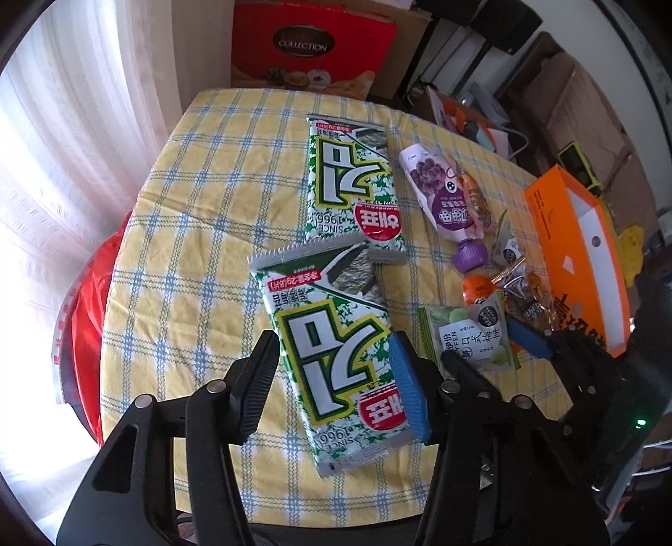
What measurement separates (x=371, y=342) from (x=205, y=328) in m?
0.103

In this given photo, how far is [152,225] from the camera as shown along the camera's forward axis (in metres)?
0.159

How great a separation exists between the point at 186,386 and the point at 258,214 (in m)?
0.128

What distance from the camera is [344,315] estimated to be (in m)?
0.152

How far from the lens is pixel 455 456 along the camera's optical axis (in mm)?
48

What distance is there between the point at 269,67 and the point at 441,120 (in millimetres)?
409

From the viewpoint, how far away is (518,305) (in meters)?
0.193

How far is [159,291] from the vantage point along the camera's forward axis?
0.146 meters

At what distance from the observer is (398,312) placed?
0.178 meters

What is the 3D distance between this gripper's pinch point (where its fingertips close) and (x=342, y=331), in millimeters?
18

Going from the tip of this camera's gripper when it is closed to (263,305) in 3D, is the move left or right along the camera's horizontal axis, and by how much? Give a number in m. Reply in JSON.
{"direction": "left", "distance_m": 0.044}

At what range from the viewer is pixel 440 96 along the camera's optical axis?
0.555 m

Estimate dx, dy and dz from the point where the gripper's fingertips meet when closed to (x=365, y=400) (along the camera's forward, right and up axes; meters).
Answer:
(0.006, 0.018, -0.040)

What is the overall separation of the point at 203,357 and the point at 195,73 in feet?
1.079

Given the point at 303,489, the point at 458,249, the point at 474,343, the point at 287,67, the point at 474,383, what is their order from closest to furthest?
the point at 474,383
the point at 303,489
the point at 474,343
the point at 458,249
the point at 287,67

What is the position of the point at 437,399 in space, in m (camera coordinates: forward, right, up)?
(0.074, 0.034, -0.043)

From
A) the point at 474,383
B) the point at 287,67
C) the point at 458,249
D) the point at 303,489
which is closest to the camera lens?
the point at 474,383

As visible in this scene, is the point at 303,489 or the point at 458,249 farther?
the point at 458,249

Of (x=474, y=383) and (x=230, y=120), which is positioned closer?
(x=474, y=383)

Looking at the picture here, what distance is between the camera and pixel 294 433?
0.442 feet

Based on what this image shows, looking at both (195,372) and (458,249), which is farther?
(458,249)

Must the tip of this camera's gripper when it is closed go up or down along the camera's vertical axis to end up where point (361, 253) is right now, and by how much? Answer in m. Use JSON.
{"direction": "up", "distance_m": 0.047}

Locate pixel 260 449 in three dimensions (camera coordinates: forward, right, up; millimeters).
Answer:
(129, -46, -110)

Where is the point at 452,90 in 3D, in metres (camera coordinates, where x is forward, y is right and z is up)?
(0.748, 0.458, 0.698)

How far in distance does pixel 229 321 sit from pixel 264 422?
6.7 cm

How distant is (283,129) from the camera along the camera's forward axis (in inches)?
8.47

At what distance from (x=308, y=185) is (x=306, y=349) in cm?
11.4
